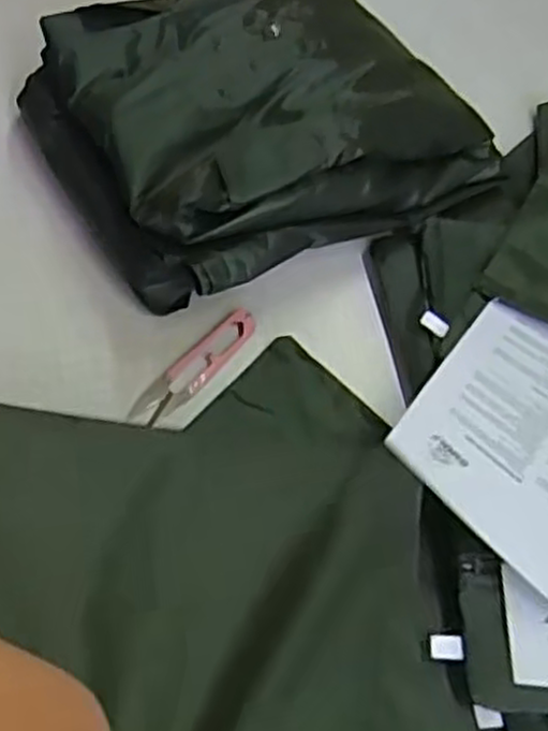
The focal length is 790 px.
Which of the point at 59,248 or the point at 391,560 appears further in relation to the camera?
the point at 59,248

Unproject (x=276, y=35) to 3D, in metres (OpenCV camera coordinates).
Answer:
(0.002, -0.243, 0.556)

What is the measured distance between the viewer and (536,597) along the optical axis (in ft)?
1.52

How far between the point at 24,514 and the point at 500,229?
15.41 inches

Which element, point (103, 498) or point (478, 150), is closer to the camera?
point (103, 498)

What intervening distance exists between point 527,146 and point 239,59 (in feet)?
0.87

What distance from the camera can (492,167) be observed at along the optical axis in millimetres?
604

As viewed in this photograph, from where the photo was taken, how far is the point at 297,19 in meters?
0.57

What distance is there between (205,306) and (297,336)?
65 millimetres

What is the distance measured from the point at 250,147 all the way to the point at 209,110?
48 mm

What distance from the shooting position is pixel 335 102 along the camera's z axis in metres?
0.53

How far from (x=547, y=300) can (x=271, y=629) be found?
307 millimetres

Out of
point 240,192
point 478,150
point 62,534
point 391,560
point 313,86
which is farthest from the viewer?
point 478,150

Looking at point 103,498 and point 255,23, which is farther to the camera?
point 255,23

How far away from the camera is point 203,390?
51.6 centimetres

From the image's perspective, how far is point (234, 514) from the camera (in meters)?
0.39

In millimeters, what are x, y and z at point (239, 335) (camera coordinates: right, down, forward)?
(-23, -22, 534)

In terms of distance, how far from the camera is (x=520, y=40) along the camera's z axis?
736 mm

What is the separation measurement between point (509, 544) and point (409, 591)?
0.07 metres

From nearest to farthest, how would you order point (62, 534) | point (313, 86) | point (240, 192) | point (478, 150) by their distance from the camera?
point (62, 534) < point (240, 192) < point (313, 86) < point (478, 150)

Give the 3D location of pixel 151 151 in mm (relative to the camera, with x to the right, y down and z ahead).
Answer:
(-80, -140, 501)

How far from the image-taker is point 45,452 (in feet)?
1.22

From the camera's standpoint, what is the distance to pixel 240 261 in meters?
0.49
